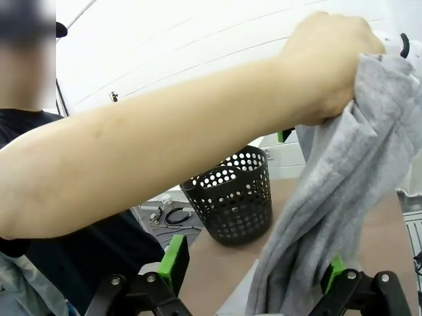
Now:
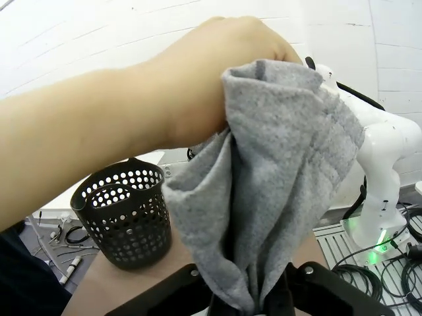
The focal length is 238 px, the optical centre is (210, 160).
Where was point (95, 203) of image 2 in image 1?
[202, 184]
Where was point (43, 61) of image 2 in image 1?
[135, 56]
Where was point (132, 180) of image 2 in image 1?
[236, 163]
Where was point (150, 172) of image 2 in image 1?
[253, 154]
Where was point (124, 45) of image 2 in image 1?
[214, 34]
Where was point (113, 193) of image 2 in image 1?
[218, 174]
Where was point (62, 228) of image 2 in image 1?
[162, 209]
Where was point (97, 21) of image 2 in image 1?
[182, 14]
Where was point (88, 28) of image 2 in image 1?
[175, 22]
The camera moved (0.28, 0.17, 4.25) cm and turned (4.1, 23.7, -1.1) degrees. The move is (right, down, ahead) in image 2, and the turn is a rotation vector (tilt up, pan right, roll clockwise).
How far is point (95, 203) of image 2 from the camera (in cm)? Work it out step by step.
Match in image 1: (202, 184)
Lens distortion: too large to triangulate
Depth by eye ≈ 58.8 cm
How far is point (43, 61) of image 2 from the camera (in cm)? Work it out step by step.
Match in image 1: (135, 56)
Lens distortion: too large to triangulate
Depth by eye ≈ 147.4 cm
